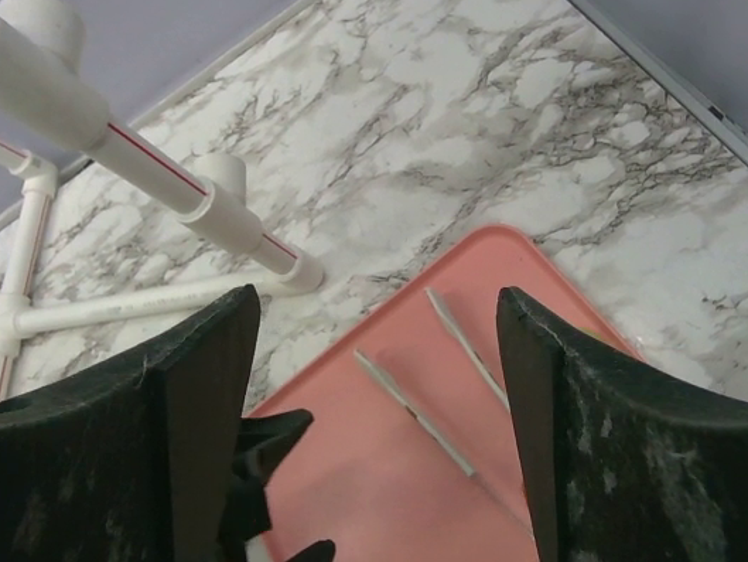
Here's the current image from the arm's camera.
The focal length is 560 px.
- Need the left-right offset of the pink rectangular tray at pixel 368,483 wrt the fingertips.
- 0.6 in left
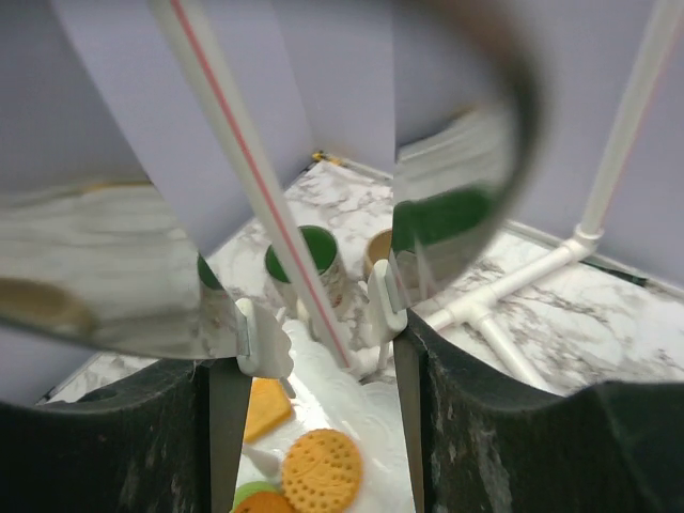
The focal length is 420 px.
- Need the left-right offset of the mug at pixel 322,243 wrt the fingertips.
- 1.0 in left
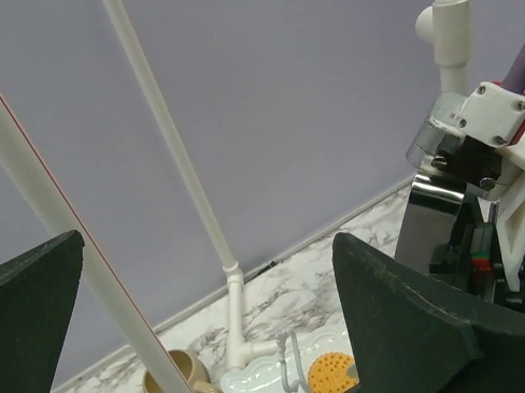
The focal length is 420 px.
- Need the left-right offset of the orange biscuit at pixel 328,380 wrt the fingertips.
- 3.7 in right
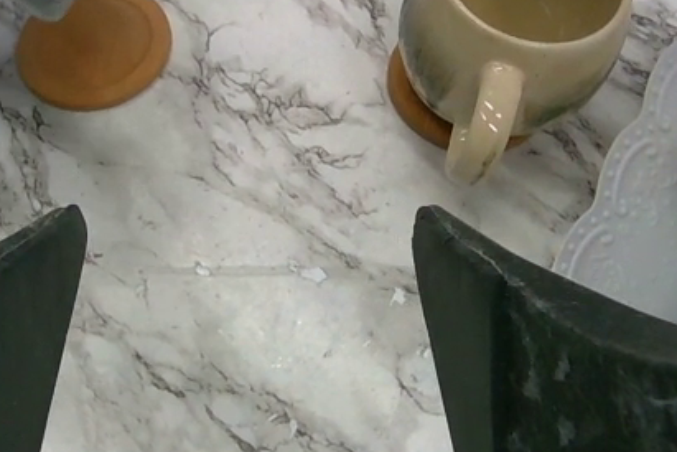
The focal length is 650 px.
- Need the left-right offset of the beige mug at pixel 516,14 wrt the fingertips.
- 5.2 in right
